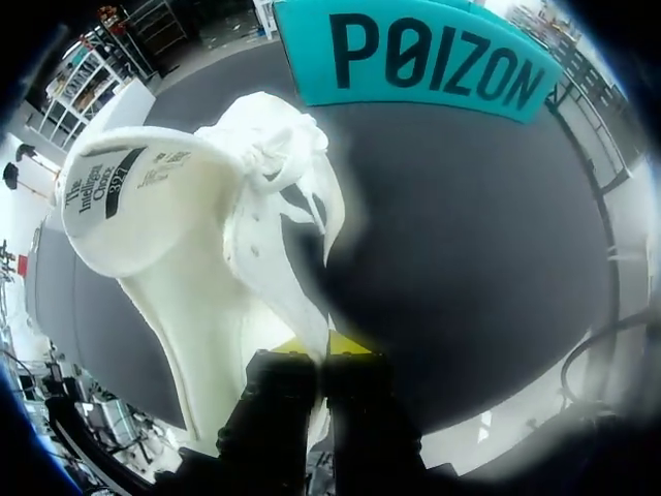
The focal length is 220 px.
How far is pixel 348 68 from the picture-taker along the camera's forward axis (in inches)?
7.11

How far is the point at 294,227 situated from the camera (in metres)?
0.206

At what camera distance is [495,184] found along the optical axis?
0.192 metres

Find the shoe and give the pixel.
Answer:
[197, 238]

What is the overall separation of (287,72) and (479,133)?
0.307 meters

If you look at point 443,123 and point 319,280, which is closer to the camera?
point 319,280

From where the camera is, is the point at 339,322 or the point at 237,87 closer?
the point at 339,322

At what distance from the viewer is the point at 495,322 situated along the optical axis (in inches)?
6.41

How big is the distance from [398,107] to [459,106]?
0.100 m

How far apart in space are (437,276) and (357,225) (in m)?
0.089

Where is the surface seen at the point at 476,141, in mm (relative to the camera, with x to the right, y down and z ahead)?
(199, -143, 206)

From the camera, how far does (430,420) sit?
0.150 metres

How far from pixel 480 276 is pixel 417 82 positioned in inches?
9.31

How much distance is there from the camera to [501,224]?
18.2 cm

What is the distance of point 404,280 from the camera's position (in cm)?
18.4

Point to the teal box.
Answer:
(423, 53)

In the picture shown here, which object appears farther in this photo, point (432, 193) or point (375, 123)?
point (375, 123)

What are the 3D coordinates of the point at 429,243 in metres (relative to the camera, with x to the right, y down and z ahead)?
(0.099, -0.007, 0.188)

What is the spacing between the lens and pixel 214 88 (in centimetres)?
28.5
